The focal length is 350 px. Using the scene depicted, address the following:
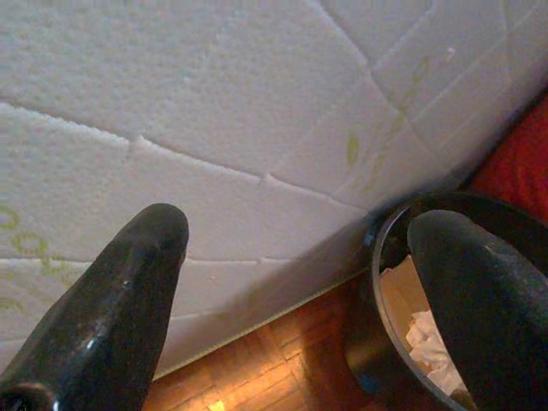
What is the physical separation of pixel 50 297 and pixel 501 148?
20.86 inches

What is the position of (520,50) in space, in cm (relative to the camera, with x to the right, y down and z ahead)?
(21.5, -14.0, 29.9)

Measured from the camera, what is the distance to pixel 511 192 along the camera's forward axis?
1.452 feet

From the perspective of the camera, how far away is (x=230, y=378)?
554 mm

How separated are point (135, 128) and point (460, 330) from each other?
0.160 metres

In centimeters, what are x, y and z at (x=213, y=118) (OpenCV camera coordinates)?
(-3.4, -4.9, 18.9)

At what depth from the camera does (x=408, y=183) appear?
0.420m

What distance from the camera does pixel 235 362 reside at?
570mm

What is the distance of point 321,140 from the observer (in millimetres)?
256

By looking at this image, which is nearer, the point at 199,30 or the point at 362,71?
the point at 199,30

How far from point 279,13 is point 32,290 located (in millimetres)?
233

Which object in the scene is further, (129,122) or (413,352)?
(413,352)

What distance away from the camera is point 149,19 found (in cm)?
13.4

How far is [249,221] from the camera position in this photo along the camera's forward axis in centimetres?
29.9

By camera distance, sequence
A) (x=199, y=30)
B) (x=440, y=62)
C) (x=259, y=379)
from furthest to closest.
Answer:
(x=259, y=379), (x=440, y=62), (x=199, y=30)

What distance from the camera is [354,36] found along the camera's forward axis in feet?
0.633

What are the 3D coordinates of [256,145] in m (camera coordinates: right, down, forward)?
(-0.013, -0.041, 0.224)

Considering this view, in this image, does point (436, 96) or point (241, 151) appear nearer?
point (241, 151)

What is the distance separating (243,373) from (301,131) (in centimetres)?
46.4

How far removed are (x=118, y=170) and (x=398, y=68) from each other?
19.2cm

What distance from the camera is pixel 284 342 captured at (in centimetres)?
59.6

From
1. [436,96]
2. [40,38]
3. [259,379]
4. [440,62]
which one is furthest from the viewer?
[259,379]

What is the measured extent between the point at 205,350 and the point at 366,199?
0.365 m
